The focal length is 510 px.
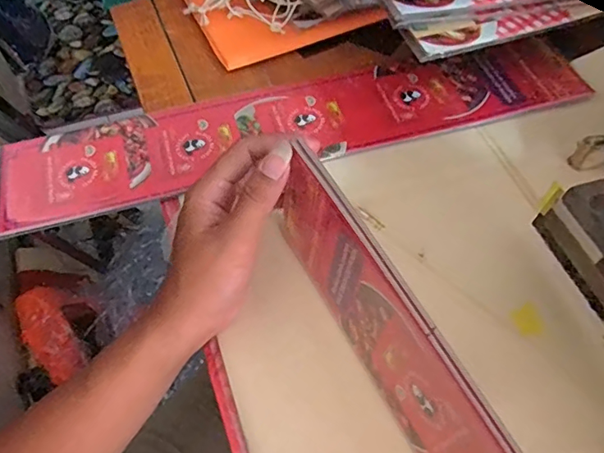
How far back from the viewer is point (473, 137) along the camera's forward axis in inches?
18.69

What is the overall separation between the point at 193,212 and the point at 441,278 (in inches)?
7.89

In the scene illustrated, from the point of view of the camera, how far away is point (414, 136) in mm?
475

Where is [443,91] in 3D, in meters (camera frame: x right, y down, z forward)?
(0.138, -0.132, 0.504)

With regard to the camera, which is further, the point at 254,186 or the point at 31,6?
the point at 31,6

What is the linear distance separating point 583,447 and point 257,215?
0.26 meters

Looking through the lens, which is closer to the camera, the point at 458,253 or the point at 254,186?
the point at 254,186

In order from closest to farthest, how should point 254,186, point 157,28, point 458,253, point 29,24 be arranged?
1. point 254,186
2. point 458,253
3. point 157,28
4. point 29,24

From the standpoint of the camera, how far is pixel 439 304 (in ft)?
1.30

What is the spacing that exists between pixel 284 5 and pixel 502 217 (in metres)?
0.30

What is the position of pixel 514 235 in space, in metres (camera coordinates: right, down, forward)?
(0.173, 0.008, 0.424)

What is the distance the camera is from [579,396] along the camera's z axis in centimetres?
36.0

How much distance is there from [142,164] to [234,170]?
0.14 metres

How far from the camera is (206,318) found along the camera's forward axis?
1.112 ft

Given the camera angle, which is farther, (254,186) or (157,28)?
(157,28)

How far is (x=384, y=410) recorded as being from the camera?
0.34 m

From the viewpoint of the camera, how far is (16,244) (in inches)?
45.80

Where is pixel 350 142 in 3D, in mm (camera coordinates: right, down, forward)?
(44, -77, 470)

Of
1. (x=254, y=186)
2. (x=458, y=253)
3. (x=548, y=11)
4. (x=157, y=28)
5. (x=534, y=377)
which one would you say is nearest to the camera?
(x=254, y=186)

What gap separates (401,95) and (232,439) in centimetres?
34.7

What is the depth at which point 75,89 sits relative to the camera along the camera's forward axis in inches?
64.25

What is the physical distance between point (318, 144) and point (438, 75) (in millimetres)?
153

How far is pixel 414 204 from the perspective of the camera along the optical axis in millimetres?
439
